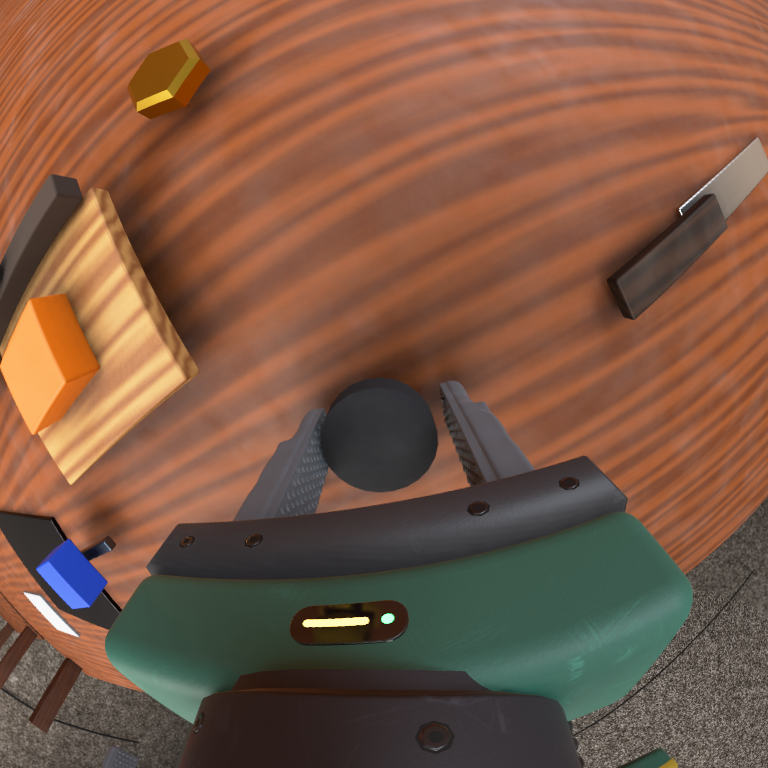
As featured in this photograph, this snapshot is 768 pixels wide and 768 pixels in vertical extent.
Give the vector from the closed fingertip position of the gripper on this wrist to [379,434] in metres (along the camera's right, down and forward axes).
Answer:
(-0.003, 0.005, -0.035)

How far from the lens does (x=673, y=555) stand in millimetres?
248

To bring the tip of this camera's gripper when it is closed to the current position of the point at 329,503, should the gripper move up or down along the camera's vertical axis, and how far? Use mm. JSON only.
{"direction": "down", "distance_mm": 63}

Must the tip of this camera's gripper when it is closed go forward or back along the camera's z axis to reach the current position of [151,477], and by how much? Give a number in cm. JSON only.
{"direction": "forward", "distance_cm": 3.2}

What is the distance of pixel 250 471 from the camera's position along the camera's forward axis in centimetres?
21.1

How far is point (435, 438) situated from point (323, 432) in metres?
0.05

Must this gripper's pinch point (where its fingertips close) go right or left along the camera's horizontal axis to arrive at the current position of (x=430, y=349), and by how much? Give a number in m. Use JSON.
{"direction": "right", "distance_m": 0.025}

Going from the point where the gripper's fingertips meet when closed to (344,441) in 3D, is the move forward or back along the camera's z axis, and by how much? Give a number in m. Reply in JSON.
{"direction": "back", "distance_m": 0.034}

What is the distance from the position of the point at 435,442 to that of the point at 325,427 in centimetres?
5.2

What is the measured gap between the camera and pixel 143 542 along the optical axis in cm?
24.2

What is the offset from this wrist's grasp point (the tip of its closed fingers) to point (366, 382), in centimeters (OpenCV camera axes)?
(-0.9, -1.8, -2.6)

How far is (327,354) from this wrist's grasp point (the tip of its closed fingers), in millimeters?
47

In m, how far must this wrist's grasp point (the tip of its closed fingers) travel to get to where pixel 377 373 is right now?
0.02

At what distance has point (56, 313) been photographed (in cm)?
12.0

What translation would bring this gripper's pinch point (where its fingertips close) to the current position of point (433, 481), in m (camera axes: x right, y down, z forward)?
(0.031, 0.046, 0.026)

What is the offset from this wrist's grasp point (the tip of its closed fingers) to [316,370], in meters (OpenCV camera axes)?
(-0.039, -0.025, 0.004)

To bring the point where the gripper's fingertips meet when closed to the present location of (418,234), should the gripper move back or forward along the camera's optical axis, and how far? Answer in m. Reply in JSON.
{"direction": "back", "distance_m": 0.019}

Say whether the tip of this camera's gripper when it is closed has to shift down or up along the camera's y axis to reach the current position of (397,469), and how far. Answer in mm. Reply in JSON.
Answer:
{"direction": "down", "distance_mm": 23}

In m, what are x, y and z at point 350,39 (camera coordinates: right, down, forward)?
(-0.020, -0.207, 0.126)

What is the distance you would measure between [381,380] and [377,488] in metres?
0.05
